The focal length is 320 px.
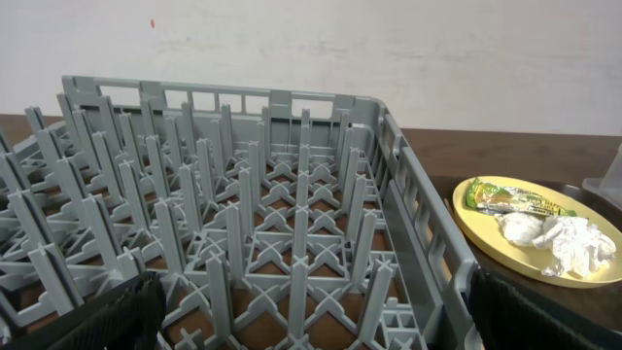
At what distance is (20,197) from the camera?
23.4 centimetres

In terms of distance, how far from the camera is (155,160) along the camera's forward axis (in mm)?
347

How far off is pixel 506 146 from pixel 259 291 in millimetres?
561

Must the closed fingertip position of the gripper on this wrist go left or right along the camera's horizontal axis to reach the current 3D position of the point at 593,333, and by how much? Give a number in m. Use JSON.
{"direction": "right", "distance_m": 0.053}

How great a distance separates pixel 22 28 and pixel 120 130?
24.0cm

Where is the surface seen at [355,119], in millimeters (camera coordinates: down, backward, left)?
(-85, -476, -63)

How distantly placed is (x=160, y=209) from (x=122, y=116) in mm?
260

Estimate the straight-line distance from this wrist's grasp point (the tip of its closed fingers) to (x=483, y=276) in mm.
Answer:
48

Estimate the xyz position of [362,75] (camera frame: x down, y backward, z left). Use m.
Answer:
(-0.183, -0.576, -0.088)

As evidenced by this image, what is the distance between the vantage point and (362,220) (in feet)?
0.81

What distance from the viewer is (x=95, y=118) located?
18.98 inches

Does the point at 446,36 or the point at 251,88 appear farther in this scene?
the point at 446,36

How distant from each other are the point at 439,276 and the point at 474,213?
0.20 metres

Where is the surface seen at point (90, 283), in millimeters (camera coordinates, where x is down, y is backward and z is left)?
(92, -267, 190)

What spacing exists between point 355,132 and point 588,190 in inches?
14.05

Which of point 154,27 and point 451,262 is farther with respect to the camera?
point 154,27

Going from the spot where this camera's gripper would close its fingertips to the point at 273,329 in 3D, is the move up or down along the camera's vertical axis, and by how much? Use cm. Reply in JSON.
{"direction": "down", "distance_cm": 8.9}

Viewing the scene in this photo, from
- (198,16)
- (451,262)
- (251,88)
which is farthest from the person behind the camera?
(198,16)

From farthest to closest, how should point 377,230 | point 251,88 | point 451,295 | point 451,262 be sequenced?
point 251,88 → point 377,230 → point 451,262 → point 451,295

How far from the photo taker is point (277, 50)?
21.31 inches

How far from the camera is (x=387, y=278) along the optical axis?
0.20 m

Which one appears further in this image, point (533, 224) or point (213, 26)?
point (213, 26)

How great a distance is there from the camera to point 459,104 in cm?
62.2

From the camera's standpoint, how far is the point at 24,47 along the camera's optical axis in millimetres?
509

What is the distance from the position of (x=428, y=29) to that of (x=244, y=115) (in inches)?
13.76

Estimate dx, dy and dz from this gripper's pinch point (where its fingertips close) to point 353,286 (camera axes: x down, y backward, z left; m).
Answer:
(0.066, -0.189, -0.037)

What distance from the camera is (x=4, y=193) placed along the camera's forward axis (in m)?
0.35
